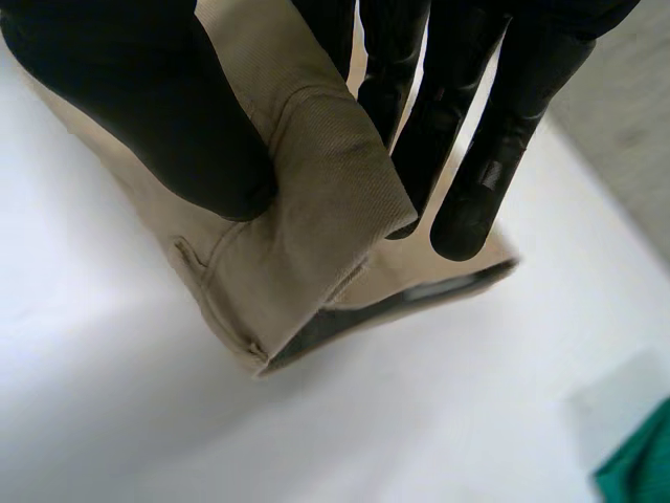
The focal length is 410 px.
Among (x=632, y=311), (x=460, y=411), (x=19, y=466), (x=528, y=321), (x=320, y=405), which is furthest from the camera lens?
(x=632, y=311)

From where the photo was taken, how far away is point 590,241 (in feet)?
1.70

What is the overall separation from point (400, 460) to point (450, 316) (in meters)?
0.12

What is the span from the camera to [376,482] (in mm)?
233

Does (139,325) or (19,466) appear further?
(139,325)

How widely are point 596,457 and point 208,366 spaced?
31.9 cm

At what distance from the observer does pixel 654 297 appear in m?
0.53

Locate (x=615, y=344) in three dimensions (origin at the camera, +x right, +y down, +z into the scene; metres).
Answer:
(0.296, 0.100, 0.426)

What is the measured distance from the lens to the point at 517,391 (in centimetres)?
32.3

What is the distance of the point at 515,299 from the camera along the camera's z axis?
1.247 feet

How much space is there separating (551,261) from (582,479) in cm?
21.5

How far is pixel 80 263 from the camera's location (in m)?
0.21

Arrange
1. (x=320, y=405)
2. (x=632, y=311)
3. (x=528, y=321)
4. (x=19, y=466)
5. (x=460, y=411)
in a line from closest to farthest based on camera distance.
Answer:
(x=19, y=466), (x=320, y=405), (x=460, y=411), (x=528, y=321), (x=632, y=311)

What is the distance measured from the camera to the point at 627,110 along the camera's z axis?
589 mm

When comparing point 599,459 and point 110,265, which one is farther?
point 599,459

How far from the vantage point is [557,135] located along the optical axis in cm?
64.9

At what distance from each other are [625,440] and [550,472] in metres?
0.11

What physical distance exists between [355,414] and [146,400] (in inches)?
4.65

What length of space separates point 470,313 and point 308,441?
180mm

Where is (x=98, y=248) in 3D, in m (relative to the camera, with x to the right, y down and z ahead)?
(-0.126, 0.000, 0.223)

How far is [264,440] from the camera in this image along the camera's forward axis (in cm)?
21.5

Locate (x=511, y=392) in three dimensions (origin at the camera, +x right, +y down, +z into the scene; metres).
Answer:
(0.141, 0.113, 0.320)

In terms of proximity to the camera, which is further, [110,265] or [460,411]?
[460,411]
